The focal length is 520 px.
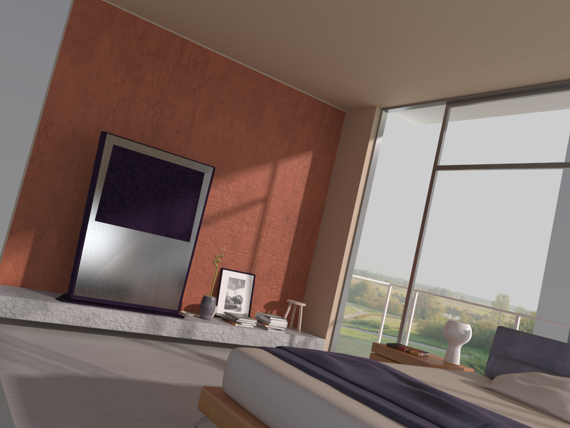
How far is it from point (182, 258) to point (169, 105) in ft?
5.38

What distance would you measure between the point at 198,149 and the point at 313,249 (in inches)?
79.2

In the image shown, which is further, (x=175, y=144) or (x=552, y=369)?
(x=175, y=144)

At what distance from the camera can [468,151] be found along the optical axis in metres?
23.1

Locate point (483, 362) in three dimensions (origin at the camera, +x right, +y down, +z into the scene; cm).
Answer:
(838, 625, 2211)

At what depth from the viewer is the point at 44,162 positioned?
4.90 m

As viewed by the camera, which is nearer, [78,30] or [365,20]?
[365,20]

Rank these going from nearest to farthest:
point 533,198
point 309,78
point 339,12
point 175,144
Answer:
point 339,12 → point 175,144 → point 309,78 → point 533,198

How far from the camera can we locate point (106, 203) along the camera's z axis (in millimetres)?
4812

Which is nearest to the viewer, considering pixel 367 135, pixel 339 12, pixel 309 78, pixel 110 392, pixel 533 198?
pixel 110 392

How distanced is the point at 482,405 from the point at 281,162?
13.5ft

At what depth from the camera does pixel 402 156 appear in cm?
2328

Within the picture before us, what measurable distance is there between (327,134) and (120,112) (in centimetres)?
267

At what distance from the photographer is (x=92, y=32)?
5.06m

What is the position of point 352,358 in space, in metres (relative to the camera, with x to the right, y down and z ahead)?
(0.40, 0.87, 3.16)

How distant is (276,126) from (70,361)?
3.58 metres

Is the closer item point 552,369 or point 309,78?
point 552,369

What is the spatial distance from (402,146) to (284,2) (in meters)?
19.8

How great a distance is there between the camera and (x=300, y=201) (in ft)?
21.6

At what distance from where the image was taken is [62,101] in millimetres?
4954

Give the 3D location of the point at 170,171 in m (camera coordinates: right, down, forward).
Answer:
(-1.14, -0.43, 5.18)

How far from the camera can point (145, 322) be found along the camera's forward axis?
4.93 meters

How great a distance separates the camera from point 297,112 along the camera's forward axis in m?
6.46
